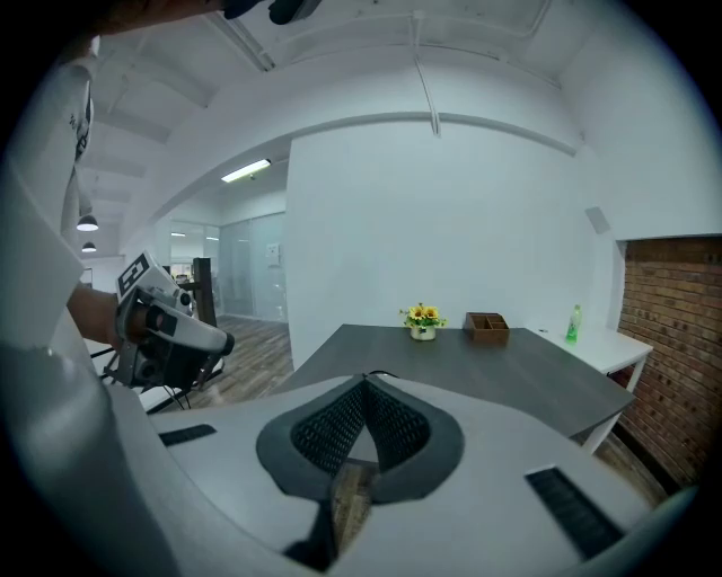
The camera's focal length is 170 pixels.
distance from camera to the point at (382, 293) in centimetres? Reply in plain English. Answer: Close to 100cm.
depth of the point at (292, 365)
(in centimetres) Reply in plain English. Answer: The camera is 183cm from the point at (292, 365).
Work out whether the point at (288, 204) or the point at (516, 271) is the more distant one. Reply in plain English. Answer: The more distant is the point at (288, 204).
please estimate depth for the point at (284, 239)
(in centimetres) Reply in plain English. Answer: It's 109cm away.
